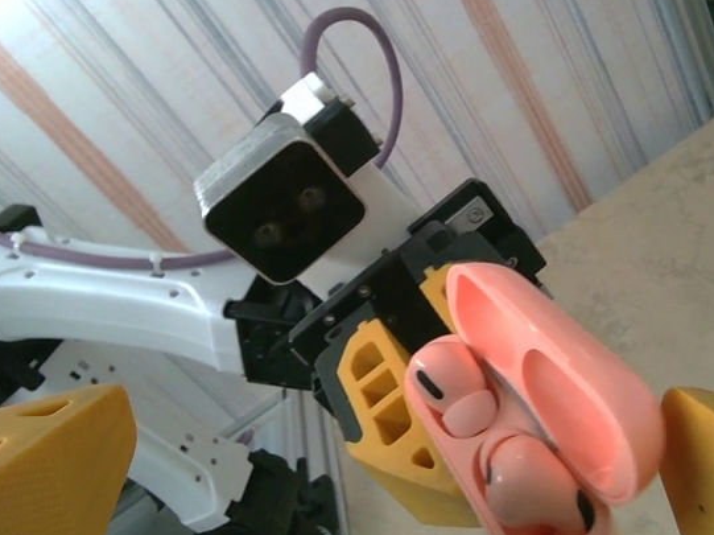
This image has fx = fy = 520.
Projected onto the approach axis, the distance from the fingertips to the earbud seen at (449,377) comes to 1.7cm.
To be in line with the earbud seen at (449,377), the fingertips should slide 1.2cm to the right.
